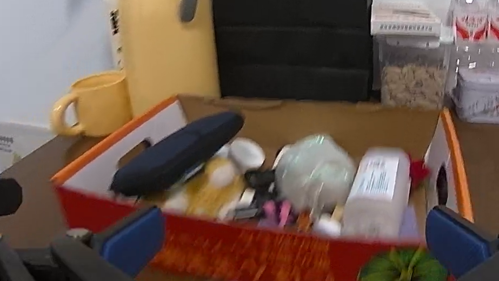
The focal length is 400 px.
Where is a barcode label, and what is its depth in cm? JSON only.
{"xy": [378, 171], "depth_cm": 30.8}
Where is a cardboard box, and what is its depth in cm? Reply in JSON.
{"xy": [297, 263], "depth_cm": 25.3}
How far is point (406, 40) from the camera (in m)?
0.542
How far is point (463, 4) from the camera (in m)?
0.614
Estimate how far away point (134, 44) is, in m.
0.521
